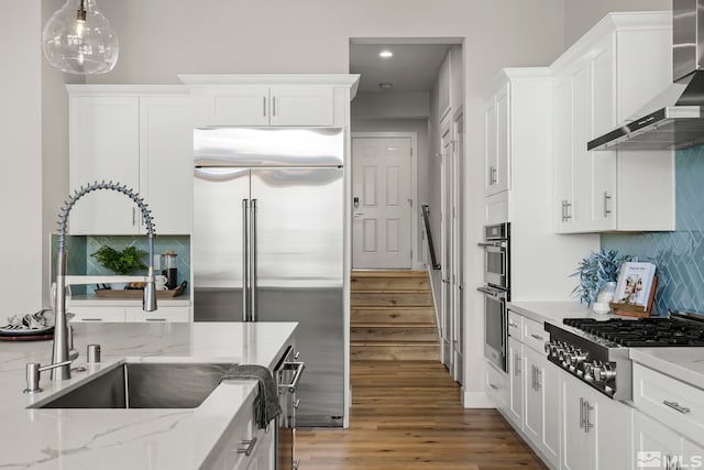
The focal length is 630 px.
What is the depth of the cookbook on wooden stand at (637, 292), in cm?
350.4
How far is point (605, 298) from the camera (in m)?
3.65
